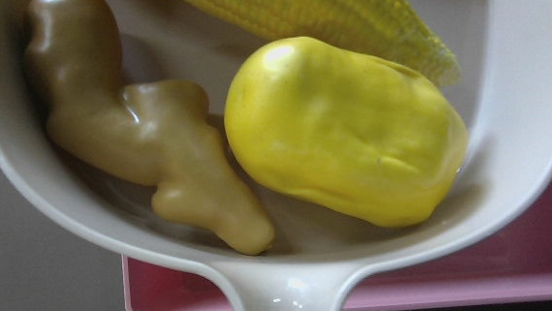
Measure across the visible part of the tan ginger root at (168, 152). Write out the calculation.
True span: about 12.4 cm
Edges: (27, 24), (269, 243)
Span in pixels = sqrt((269 - 27)^2 + (243 - 24)^2) = 326 px
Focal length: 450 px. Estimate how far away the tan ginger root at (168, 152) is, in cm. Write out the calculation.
Distance = focal length * true span / span in pixels = 450 * 12.4 / 326 = 17.1 cm
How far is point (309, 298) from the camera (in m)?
0.13
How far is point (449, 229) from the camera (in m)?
0.16
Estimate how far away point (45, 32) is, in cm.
16.5
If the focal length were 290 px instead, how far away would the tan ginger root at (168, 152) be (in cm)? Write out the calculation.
Distance = focal length * true span / span in pixels = 290 * 12.4 / 326 = 11.0 cm
